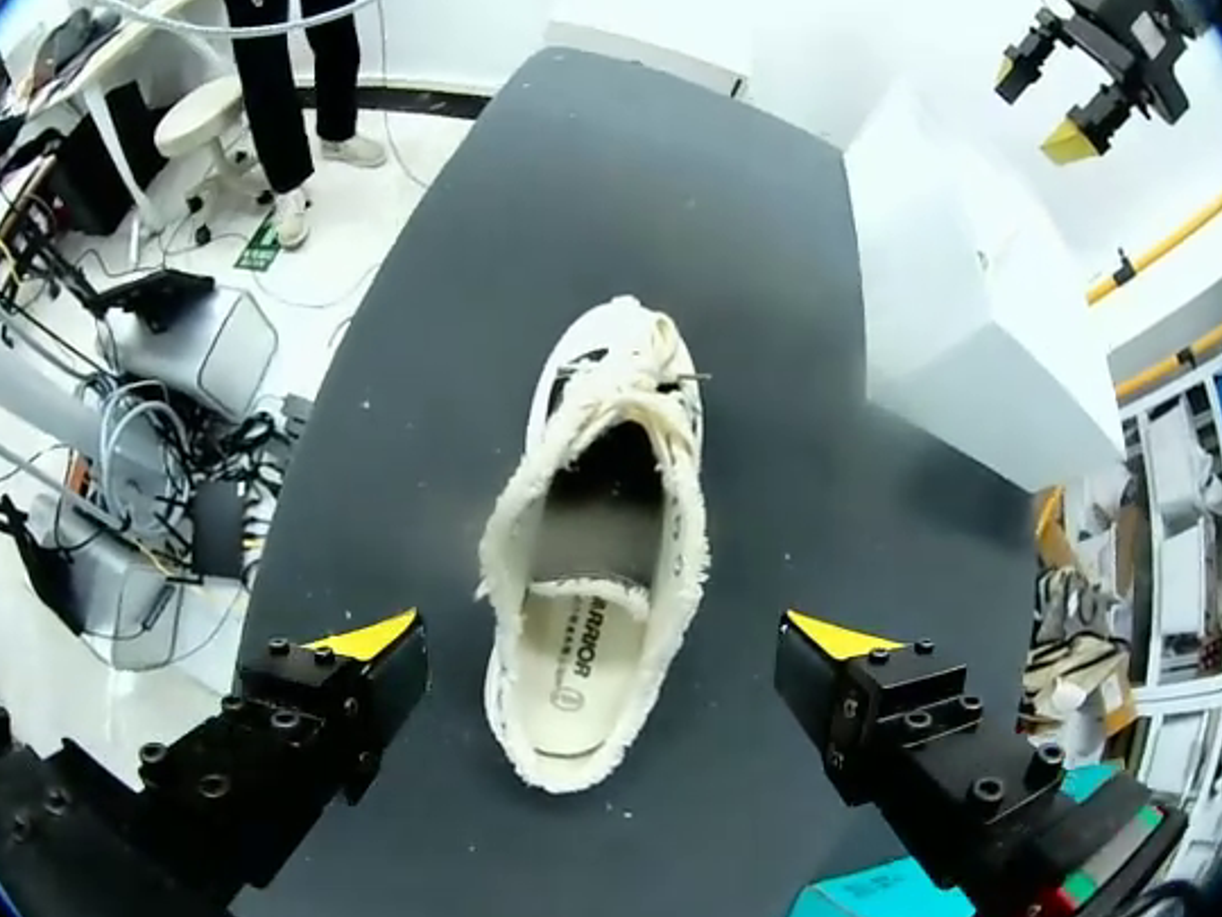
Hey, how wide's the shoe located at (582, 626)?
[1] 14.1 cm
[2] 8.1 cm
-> 2
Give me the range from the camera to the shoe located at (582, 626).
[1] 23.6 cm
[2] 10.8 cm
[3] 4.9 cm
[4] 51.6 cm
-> 1
